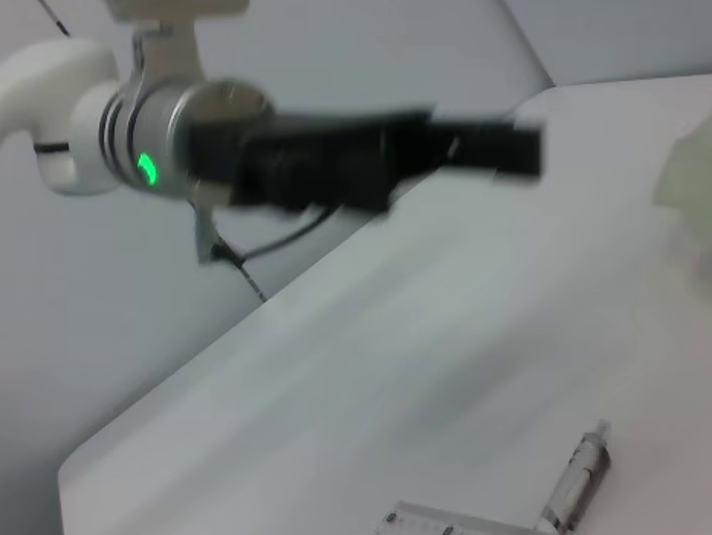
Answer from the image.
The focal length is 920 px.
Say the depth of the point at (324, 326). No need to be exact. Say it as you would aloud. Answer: Seventy-four centimetres.
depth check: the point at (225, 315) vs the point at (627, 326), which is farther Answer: The point at (225, 315).
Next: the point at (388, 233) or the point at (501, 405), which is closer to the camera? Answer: The point at (501, 405).
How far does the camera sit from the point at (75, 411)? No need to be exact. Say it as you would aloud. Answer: Eighty-three centimetres.
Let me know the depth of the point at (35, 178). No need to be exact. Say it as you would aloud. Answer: Seventy-nine centimetres.
